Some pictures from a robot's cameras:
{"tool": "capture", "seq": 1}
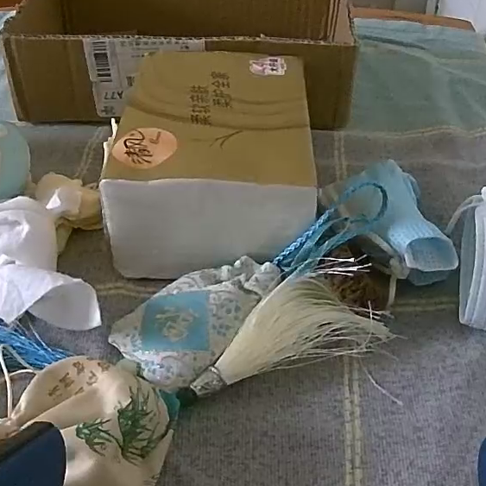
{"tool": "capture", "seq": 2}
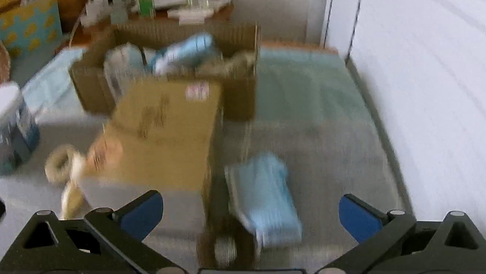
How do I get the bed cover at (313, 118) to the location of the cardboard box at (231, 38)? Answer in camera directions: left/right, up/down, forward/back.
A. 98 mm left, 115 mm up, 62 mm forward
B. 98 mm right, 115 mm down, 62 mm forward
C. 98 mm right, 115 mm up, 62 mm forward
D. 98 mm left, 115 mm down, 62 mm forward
A. 98 mm left, 115 mm up, 62 mm forward
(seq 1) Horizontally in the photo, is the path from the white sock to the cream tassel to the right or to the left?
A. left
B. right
B. right
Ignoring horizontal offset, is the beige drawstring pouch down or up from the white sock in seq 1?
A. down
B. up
A. down
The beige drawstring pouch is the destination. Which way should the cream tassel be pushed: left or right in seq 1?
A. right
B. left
B. left
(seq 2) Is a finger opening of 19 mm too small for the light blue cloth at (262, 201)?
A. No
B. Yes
B. Yes
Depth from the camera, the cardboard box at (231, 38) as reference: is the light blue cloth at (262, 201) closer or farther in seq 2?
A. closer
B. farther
A. closer
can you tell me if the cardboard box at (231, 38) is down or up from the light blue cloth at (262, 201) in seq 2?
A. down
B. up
B. up
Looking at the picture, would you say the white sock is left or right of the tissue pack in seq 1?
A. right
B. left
B. left
